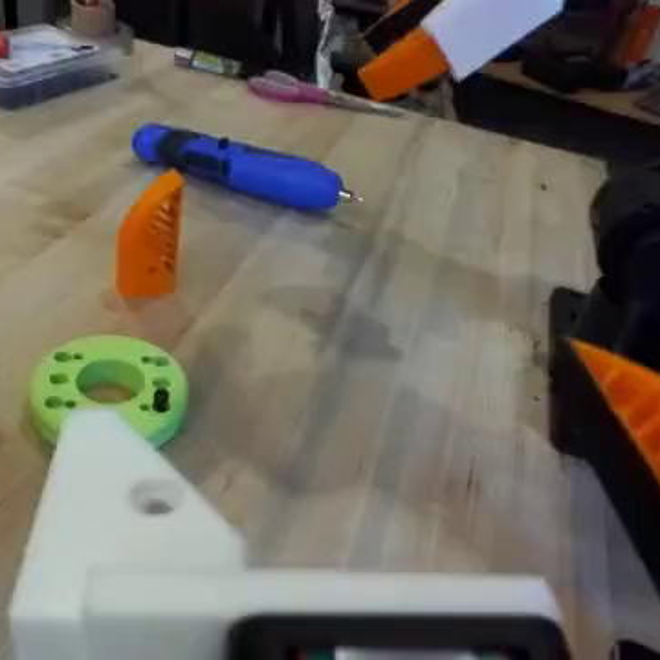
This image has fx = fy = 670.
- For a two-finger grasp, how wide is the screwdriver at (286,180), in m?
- 0.042 m
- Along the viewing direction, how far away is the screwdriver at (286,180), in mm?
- 604 mm.
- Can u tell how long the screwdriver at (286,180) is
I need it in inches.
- 8.9 in.
